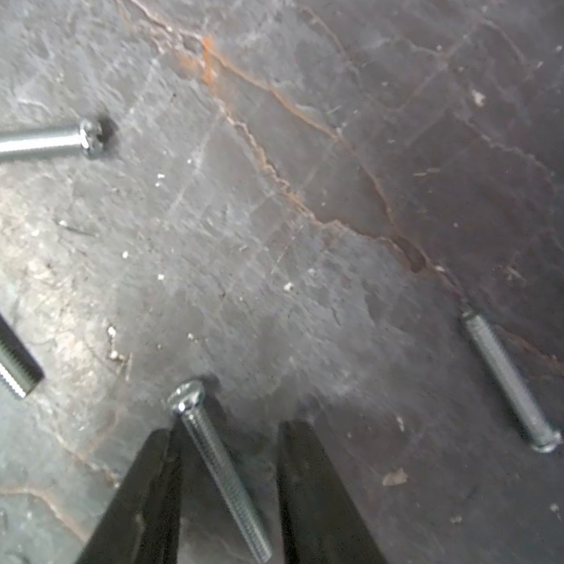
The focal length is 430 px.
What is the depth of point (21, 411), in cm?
10.3
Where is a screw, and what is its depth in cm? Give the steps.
Location: (187, 401)
Opposite edges: (181, 385), (268, 559)
Apparent span = sqrt((268 - 181)^2 + (559 - 385)^2) = 195 px
Actual span ≈ 4.7 cm
Depth = focal length * actual span / apparent span = 430 * 4.7 / 195 = 10.4 cm
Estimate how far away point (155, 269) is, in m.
0.10
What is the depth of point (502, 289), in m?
0.11
